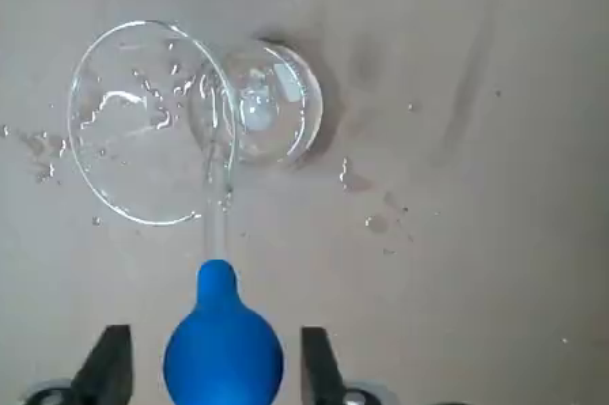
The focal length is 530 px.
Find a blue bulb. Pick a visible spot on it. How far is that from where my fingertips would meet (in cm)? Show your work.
Where the fingertips would meet: at (217, 348), depth ≈ 15.6 cm
Blue bulb: at (224, 358), depth ≈ 13.6 cm
Ahead = object depth − fingertip depth = 13.6 − 15.6 = -2.0 cm
Right of the fingertips ≈ 0.3 cm
Down from the fingertips ≈ -0.4 cm
Total distance = √(ahead² + right² + down²) = √((-2.0)² + 0.3² + (-0.4)²) = 2.1 cm
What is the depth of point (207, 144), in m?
0.361
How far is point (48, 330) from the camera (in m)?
0.461
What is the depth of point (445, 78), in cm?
28.9
